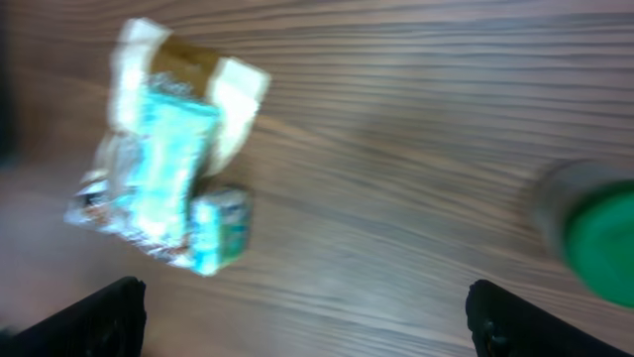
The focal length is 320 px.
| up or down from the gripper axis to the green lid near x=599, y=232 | Down. |
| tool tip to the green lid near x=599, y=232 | 16.4 cm. |
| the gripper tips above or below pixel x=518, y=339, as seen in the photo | Above. |
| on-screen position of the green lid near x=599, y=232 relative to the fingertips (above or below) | Above. |
